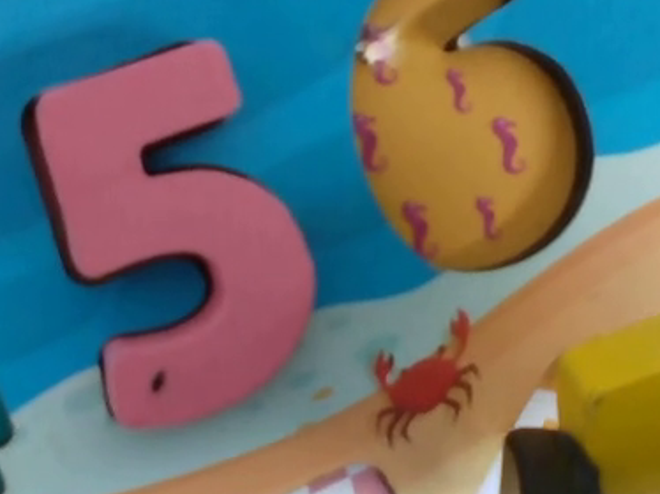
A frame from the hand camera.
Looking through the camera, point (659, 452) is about 113 mm away.
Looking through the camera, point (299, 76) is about 131 mm away.
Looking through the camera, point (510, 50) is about 143 mm away.
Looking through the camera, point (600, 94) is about 143 mm away.
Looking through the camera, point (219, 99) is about 121 mm away.
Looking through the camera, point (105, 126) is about 118 mm away.
